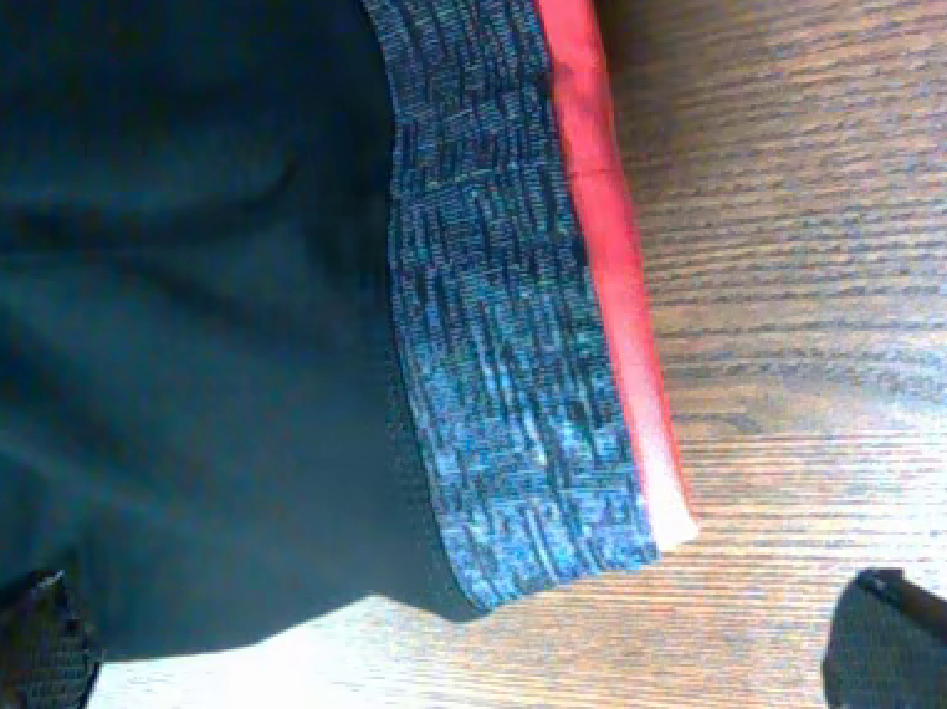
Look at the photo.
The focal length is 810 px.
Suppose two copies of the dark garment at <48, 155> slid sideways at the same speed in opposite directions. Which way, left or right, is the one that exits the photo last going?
right
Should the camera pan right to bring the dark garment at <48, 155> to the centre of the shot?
no
